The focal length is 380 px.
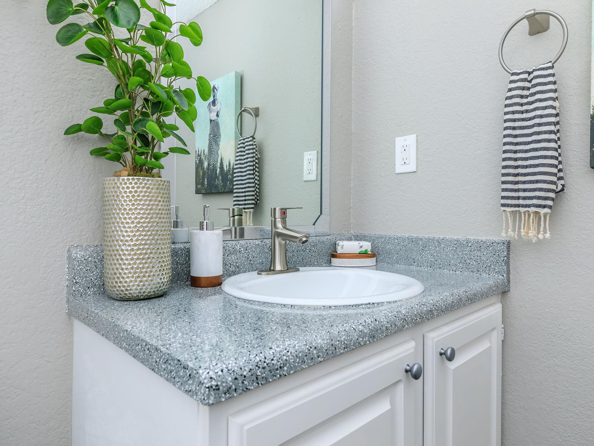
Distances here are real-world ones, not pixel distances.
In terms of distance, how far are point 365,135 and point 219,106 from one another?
0.58 m

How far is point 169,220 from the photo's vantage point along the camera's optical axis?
789 millimetres

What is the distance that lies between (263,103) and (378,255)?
66 cm

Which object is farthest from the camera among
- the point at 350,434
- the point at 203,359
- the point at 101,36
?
the point at 101,36

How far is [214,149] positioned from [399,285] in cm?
63

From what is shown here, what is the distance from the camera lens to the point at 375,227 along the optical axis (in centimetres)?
138

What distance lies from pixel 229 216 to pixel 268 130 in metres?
0.32

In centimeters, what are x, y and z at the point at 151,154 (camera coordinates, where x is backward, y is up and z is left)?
(-80, 14, 30)

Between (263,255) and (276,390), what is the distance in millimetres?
630

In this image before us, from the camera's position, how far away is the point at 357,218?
1450 millimetres

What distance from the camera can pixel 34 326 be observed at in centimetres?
76

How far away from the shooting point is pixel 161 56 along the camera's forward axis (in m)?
0.78

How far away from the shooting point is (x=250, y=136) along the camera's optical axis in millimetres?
1171

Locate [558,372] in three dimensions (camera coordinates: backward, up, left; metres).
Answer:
(-0.96, -0.39, -0.68)

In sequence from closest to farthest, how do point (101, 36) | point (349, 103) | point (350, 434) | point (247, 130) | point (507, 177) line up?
point (350, 434), point (101, 36), point (507, 177), point (247, 130), point (349, 103)

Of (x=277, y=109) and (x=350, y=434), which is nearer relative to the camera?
(x=350, y=434)

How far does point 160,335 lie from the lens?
1.79 ft

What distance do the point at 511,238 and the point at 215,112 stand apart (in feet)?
3.01

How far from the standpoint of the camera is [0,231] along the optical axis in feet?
2.37

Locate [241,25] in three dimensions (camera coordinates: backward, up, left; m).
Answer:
(-1.15, 0.60, 0.17)

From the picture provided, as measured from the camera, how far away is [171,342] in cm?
51

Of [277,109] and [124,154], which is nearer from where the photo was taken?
[124,154]
